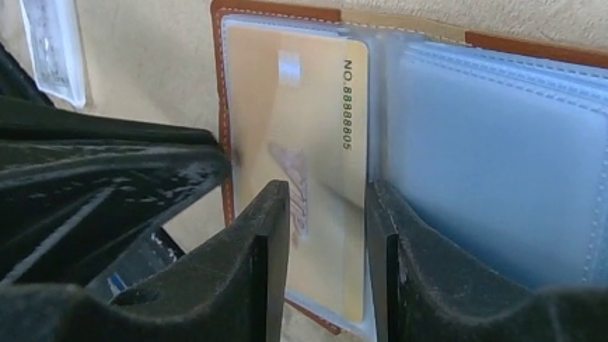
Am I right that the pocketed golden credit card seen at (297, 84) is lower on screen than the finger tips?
no
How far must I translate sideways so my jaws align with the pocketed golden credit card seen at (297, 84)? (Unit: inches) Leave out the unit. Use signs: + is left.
0.3
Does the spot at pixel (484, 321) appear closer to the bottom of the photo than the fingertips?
yes
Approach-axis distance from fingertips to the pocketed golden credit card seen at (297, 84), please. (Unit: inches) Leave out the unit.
1.1
